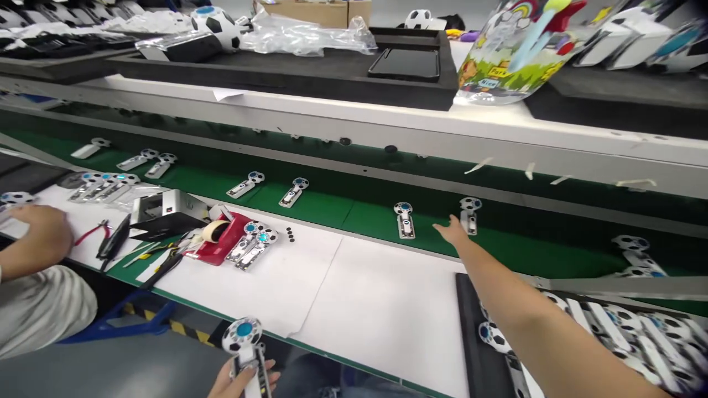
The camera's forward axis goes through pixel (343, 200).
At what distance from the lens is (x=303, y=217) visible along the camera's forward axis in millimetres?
673

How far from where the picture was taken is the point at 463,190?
2.494 ft

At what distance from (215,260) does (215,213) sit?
0.838 feet

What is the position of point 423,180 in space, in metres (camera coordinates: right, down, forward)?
(0.363, -0.118, 0.786)

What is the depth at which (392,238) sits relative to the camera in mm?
598

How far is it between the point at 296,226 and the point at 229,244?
220 mm

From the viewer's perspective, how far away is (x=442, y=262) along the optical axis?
0.545 m

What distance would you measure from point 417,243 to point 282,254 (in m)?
0.449

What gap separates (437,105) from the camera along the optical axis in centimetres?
17.5

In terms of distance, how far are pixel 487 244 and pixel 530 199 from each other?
39.2cm

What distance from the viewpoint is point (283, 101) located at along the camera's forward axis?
20.3 centimetres

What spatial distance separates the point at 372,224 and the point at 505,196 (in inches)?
24.02

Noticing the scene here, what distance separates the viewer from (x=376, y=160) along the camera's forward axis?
1.139 metres

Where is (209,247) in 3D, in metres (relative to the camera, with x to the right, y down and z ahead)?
(-0.406, 0.193, 0.530)

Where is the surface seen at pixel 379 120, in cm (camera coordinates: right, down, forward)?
(4.1, -11.5, 19.0)

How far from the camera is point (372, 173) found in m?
0.819

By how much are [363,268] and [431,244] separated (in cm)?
25.5

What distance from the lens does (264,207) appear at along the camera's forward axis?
0.718m
